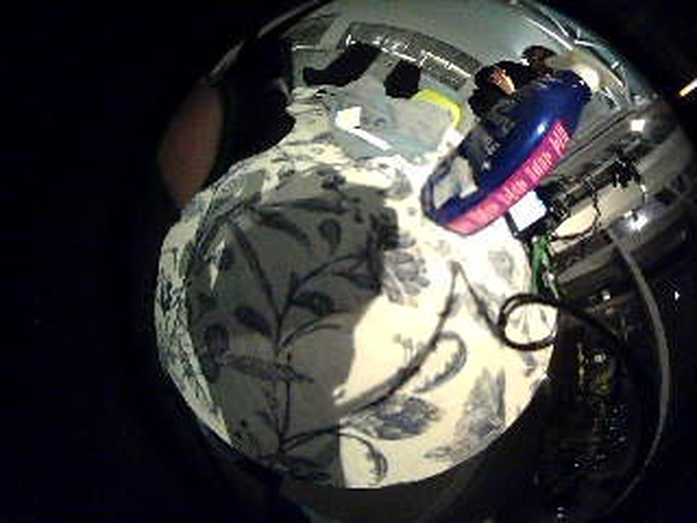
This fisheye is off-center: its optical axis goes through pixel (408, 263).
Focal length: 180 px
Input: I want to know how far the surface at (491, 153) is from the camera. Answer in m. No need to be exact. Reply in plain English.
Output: The z-distance from the camera to the surface at (491, 153) is 0.13 metres.
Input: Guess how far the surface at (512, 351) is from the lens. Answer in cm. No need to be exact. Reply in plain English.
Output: The range from the camera to the surface at (512, 351) is 17 centimetres.
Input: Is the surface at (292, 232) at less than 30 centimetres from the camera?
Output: Yes.
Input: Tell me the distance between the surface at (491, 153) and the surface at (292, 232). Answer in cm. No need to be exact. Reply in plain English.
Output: The direct distance between the surface at (491, 153) and the surface at (292, 232) works out to 18 centimetres.
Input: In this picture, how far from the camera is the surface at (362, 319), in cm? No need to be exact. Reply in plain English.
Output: Measured from the camera, the surface at (362, 319) is 12 centimetres away.
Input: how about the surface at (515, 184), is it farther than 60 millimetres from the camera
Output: Yes.
